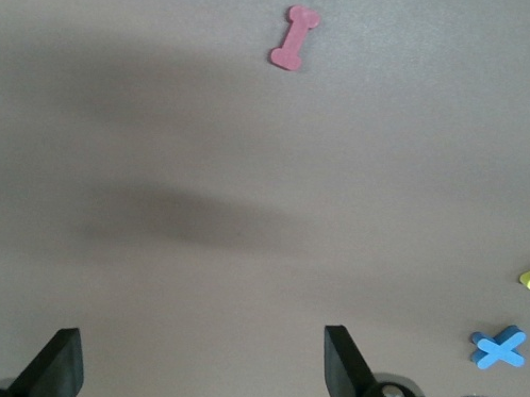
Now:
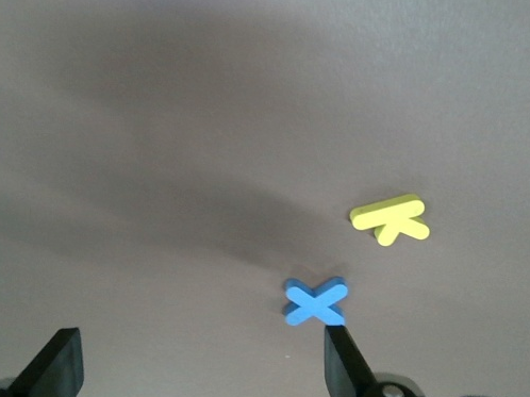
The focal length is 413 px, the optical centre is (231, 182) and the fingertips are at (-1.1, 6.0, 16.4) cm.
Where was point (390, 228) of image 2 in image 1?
out of view
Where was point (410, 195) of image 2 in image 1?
out of view
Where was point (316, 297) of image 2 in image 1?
[500, 344]
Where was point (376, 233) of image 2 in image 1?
out of view
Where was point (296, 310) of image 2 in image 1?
[485, 356]
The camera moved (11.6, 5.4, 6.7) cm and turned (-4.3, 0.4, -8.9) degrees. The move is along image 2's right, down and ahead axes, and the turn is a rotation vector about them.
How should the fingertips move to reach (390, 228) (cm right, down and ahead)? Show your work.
Same point in image 1: out of view, so can't triangulate
Depth by eye ≈ 19.5 cm
Right of the camera = (x − centre x) × depth ÷ focal length = (390 − 231) × 19.5 ÷ 413 = 7.5 cm
Down from the camera = (y − centre y) × depth ÷ focal length = (228 − 182) × 19.5 ÷ 413 = 2.2 cm
From the fingertips = (right, down, depth) − fingertips = (7.5, 2.2, 19.5) − (-1.1, 6.0, 16.4) = (8.6, -3.8, 3.1) cm
Between the fingers? no
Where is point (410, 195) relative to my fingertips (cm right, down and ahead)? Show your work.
Same point in image 1: out of view, so can't triangulate
Depth by eye ≈ 19.4 cm
Right of the camera = (x − centre x) × depth ÷ focal length = (410 − 231) × 19.4 ÷ 413 = 8.4 cm
Down from the camera = (y − centre y) × depth ÷ focal length = (195 − 182) × 19.4 ÷ 413 = 0.6 cm
From the fingertips = (right, down, depth) − fingertips = (8.4, 0.6, 19.4) − (-1.1, 6.0, 16.4) = (9.5, -5.4, 3.0) cm
Between the fingers? no
